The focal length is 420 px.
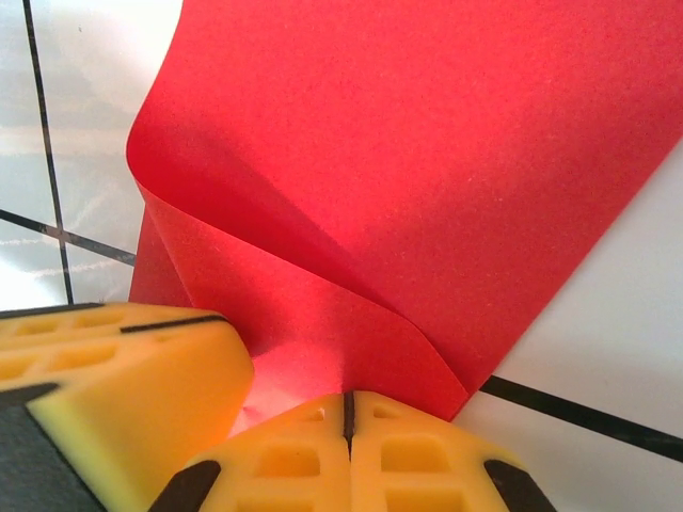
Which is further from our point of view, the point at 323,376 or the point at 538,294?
the point at 323,376

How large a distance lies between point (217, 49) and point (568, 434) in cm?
10.1

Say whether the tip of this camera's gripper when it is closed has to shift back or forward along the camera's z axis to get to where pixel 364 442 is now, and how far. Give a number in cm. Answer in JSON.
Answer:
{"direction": "back", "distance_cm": 2.5}

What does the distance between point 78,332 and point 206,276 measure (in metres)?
0.029

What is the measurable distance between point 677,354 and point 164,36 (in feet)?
0.384

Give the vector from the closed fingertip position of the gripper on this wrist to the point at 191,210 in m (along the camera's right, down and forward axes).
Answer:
(-0.037, -0.046, 0.006)

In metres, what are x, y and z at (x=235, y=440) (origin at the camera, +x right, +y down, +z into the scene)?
(-0.018, 0.030, 0.070)

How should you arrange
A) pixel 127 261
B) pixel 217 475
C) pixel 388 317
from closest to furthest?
1. pixel 217 475
2. pixel 388 317
3. pixel 127 261

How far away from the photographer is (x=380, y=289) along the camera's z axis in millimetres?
82

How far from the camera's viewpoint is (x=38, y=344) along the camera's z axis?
8.2 cm

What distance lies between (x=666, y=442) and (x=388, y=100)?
0.070 meters

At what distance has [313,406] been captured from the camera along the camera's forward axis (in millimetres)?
81

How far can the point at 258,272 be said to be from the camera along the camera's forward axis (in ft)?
0.298

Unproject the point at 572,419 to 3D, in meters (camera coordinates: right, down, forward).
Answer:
(0.039, 0.027, 0.070)

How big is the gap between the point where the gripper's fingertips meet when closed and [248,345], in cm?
2.8

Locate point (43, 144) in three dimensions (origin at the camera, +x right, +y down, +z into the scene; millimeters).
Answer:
(-97, -38, 135)

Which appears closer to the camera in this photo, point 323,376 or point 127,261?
point 323,376

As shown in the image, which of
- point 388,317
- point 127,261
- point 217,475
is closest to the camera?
point 217,475

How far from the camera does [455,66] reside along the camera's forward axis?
0.217 ft

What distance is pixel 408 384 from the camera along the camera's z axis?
83 millimetres

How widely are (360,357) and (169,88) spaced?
7.6cm

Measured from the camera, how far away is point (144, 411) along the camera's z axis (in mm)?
70

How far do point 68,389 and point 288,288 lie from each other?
42mm

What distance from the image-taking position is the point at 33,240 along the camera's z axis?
155 mm

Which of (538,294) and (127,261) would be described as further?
(127,261)

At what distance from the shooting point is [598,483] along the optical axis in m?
0.071

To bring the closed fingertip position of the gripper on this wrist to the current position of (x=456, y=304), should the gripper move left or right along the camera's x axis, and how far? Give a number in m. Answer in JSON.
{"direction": "right", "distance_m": 0.019}
